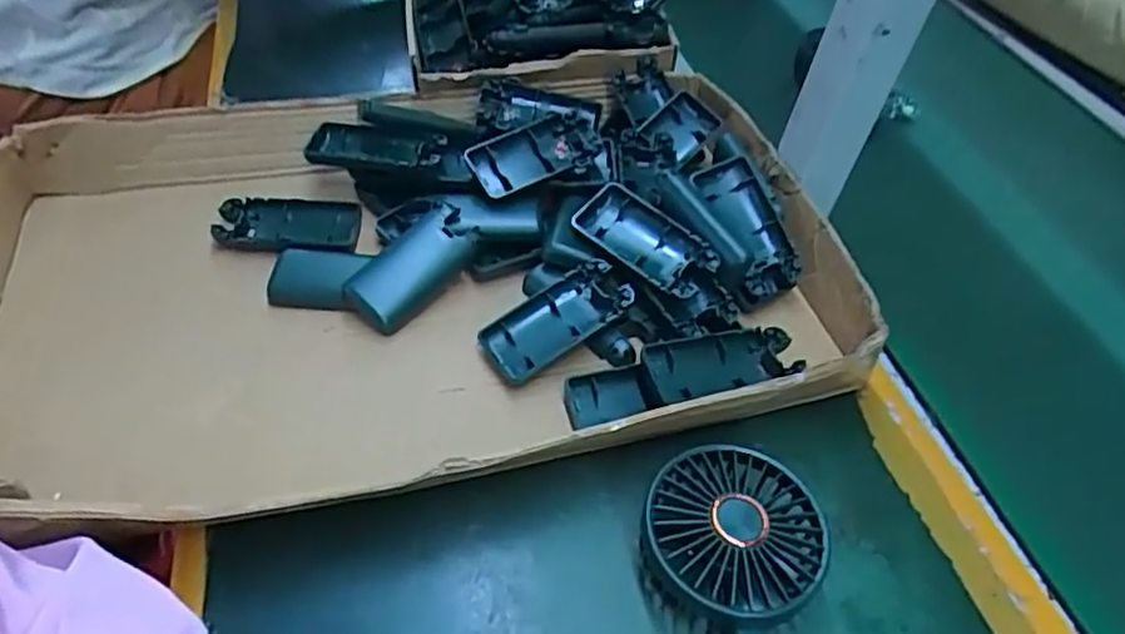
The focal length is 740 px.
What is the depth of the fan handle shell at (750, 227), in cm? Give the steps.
Edge pixels: (719, 162), (776, 295)
Actual span ≈ 10.0 cm
Apparent span = sqrt((776 - 719)^2 + (295 - 162)^2) = 145 px
Depth = focal length * actual span / apparent span = 740 * 10.0 / 145 = 51.0 cm
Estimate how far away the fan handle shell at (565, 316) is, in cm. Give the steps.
Edge pixels: (494, 370), (626, 282)
Actual span ≈ 9.9 cm
Apparent span = sqrt((626 - 494)^2 + (370 - 282)^2) = 159 px
Depth = focal length * actual span / apparent span = 740 * 9.9 / 159 = 46.1 cm
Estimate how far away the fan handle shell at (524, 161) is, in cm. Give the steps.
Edge pixels: (475, 178), (596, 131)
Actual span ≈ 9.3 cm
Apparent span = sqrt((596 - 475)^2 + (178 - 131)^2) = 130 px
Depth = focal length * actual span / apparent span = 740 * 9.3 / 130 = 52.9 cm
